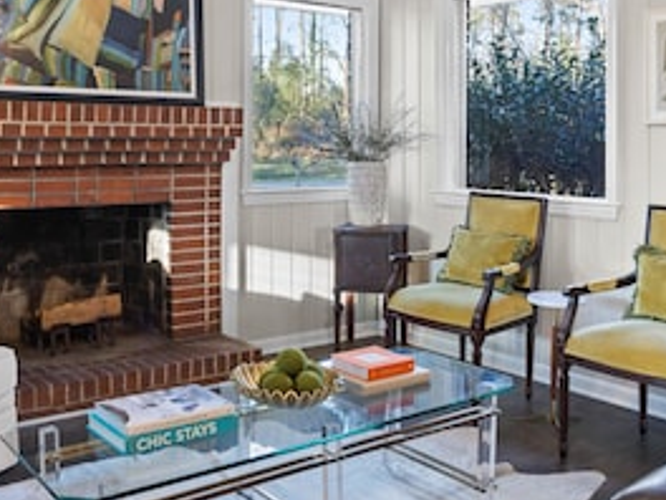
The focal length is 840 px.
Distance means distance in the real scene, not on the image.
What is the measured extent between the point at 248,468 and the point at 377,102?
3.20m

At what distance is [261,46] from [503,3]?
4.64 ft

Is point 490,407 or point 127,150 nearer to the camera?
point 490,407

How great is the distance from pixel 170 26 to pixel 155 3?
0.14 m

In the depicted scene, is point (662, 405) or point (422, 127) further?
point (422, 127)

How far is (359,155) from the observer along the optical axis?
4796 millimetres

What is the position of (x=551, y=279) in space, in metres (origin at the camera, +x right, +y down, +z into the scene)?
(1.15, 0.15, 4.47)

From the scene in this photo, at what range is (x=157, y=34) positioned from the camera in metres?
4.31

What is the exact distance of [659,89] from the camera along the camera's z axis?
3.88 metres

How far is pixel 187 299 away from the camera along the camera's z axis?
4408 millimetres

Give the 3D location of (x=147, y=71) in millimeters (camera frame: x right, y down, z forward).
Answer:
(-960, -924, 4294)

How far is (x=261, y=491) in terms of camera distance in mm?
2967

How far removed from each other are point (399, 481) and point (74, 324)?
1.93 meters

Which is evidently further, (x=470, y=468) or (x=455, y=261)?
(x=455, y=261)

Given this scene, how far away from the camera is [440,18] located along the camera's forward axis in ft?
16.1

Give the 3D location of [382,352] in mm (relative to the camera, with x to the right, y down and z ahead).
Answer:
(173, 358, 3020)

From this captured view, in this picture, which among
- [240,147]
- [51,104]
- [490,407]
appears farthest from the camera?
[240,147]

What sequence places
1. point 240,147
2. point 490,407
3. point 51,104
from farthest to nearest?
point 240,147, point 51,104, point 490,407

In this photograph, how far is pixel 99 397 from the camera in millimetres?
3753

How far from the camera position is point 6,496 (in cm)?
296

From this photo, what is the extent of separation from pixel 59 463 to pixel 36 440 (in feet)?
0.53

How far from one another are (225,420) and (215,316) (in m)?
2.04

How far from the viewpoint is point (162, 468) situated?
223cm
